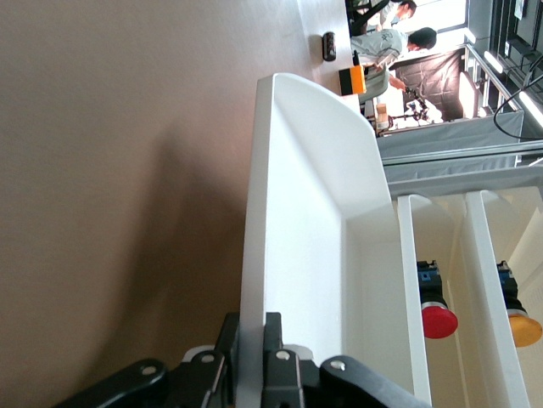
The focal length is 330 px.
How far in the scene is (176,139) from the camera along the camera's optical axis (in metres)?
0.239

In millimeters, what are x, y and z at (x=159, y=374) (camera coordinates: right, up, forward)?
(-38, -55, 108)

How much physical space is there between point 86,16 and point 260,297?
17.5 centimetres

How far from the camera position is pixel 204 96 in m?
0.278

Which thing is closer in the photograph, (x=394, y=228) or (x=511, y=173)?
(x=511, y=173)

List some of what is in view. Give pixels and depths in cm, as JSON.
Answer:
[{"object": "red-capped button", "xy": [437, 310], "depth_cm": 29.6}]

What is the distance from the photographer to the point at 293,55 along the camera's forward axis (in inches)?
21.48

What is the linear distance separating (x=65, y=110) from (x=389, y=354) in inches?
12.48

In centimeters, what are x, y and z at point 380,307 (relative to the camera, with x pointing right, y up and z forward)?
(11.0, -10.3, 34.0)

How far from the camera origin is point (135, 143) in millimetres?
202

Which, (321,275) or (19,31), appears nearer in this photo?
(19,31)

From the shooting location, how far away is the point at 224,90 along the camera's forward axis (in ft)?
1.023

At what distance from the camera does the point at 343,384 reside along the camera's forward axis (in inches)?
3.95

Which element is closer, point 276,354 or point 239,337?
point 276,354

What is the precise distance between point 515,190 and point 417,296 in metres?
0.150

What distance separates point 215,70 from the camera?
29.8 centimetres

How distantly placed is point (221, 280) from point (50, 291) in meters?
0.147

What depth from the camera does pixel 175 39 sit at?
247mm
